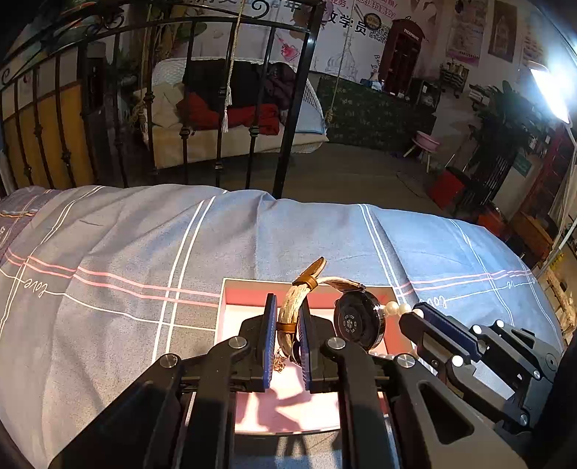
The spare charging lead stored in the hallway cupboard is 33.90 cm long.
<question>What's the distance from my viewpoint to the spot at [359, 319]?</question>
<answer>Somewhere near 0.126 metres.</answer>
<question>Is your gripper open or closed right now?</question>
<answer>It is mostly closed, with only a narrow gap between the two fingers.</answer>
<question>camera to the surface at [324, 434] distance pls</question>
<answer>It's roughly 0.152 metres from the lens.</answer>
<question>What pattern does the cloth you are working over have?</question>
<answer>It has thin white and pink lines crossing a bluish-grey background.</answer>
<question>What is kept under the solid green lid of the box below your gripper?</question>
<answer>The box has no green lid; it is open, with a pale inside.</answer>
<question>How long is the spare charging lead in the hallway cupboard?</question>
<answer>33.90 cm</answer>
